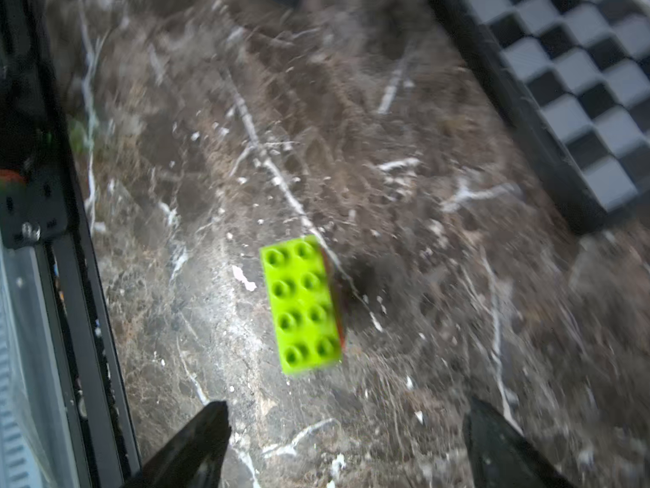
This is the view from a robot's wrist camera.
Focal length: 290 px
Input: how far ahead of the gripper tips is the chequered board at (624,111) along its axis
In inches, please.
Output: 9 inches along the approach axis.
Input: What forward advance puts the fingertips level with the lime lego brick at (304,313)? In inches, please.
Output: About 2 inches, forward only.
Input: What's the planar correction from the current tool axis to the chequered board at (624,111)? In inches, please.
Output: It's 10 inches to the right and 3 inches up.
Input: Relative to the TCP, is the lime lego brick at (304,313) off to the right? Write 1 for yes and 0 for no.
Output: 0
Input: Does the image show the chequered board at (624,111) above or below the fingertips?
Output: In the image, the chequered board at (624,111) is above the fingertips.
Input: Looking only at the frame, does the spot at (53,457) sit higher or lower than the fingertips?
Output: The spot at (53,457) is lower in the frame.
